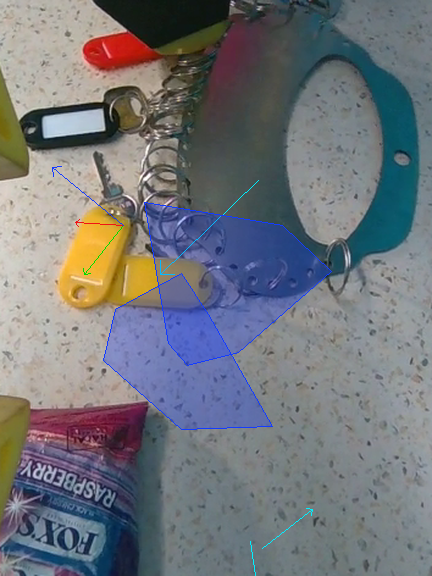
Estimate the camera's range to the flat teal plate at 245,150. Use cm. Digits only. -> 23.5
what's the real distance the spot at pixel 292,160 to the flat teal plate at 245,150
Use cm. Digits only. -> 2.3
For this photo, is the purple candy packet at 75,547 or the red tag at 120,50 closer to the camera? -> purple candy packet
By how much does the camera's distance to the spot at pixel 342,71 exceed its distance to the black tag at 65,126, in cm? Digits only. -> 4.3
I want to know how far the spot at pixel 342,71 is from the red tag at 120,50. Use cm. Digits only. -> 12.1
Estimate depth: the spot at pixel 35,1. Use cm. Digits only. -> 25.3
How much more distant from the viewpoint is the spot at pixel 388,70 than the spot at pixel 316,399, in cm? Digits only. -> 7.3
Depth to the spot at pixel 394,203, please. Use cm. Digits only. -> 23.6
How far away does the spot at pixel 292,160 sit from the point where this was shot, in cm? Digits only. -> 23.7
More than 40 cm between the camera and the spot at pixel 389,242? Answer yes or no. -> no
